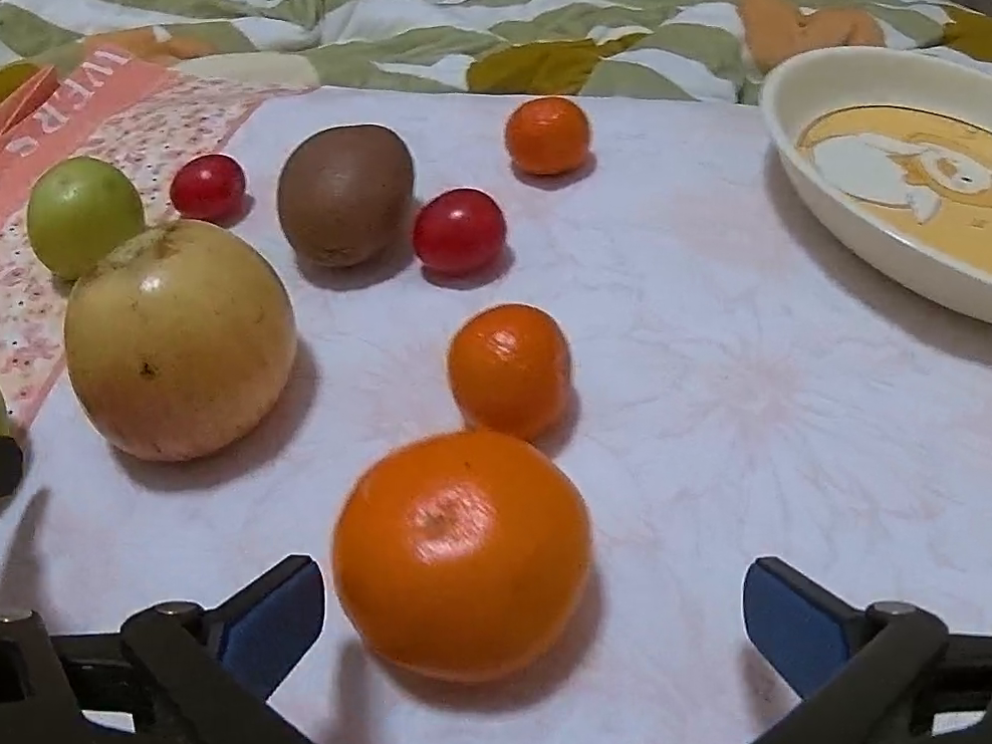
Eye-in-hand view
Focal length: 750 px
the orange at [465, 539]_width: 55 millimetres
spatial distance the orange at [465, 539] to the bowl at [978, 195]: 289 millimetres
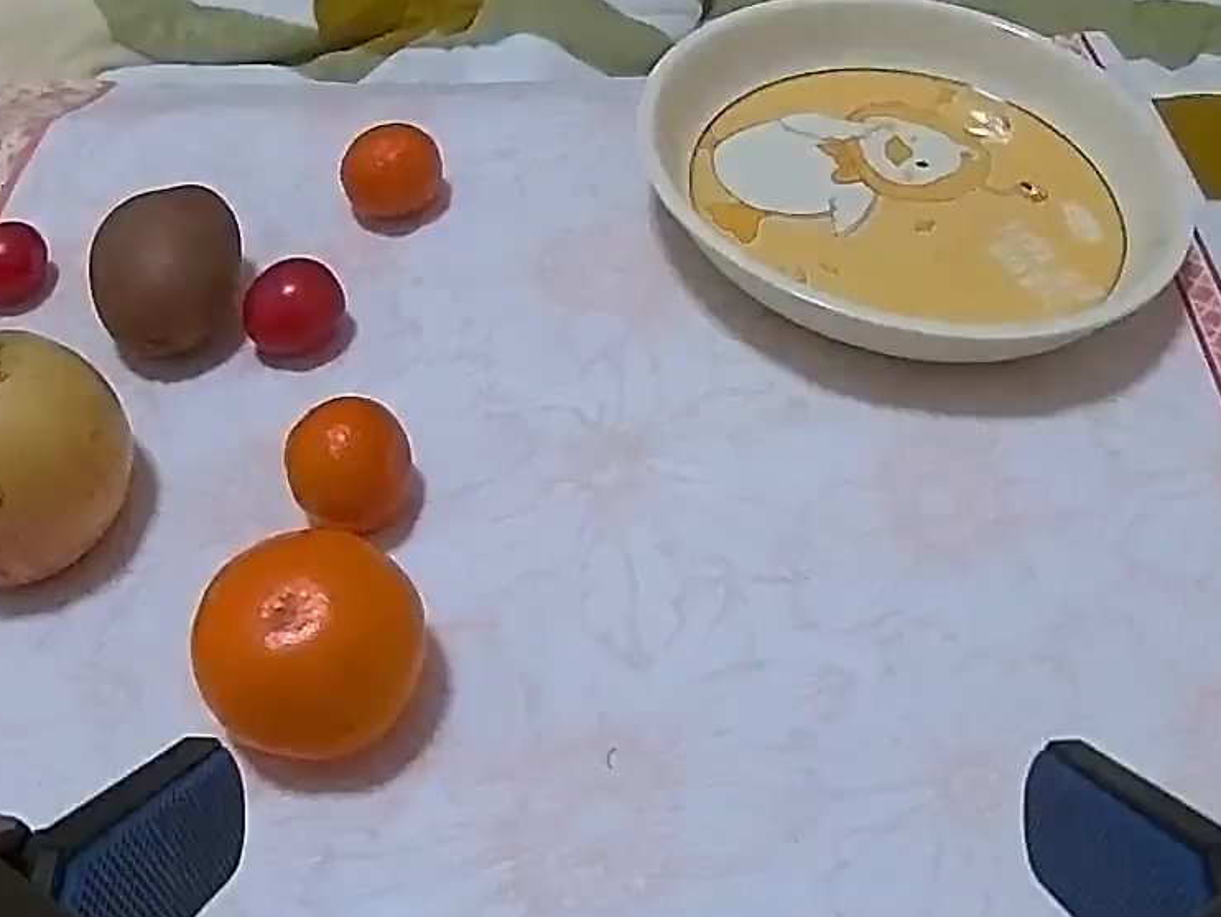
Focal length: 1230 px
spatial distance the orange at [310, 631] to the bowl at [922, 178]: 289 millimetres
